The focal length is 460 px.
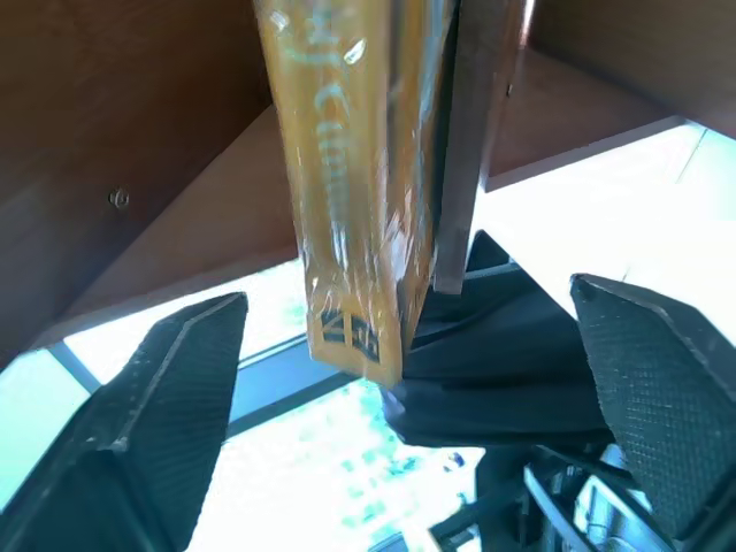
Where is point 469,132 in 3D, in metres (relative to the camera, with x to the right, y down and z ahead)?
(0.027, -0.039, 0.122)

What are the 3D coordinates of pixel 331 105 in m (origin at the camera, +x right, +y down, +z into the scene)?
(-0.007, -0.035, 0.090)

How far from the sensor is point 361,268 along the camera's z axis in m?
0.122

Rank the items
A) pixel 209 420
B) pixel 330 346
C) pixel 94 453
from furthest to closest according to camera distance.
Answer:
pixel 330 346 > pixel 209 420 > pixel 94 453

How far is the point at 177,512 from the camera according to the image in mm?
73

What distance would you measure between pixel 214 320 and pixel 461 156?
3.19 inches

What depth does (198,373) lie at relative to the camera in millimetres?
80

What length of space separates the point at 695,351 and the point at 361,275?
0.078 m

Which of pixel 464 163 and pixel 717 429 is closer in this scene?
pixel 717 429

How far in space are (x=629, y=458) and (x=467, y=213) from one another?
3.20 inches

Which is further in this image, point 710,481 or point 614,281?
point 614,281

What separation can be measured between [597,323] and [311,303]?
0.065 m

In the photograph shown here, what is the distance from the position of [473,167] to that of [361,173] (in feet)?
0.148

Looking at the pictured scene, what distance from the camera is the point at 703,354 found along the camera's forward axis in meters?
0.066

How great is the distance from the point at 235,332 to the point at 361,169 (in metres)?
0.047

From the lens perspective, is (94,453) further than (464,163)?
No

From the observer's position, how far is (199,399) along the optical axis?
8.0cm

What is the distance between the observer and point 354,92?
0.088 m

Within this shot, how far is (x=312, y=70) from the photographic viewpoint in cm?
8.7

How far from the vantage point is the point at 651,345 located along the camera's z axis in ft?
0.254

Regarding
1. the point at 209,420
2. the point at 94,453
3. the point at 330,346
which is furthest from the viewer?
the point at 330,346

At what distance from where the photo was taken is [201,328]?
0.270 ft

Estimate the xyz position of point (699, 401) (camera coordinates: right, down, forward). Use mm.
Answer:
(49, 18, 66)
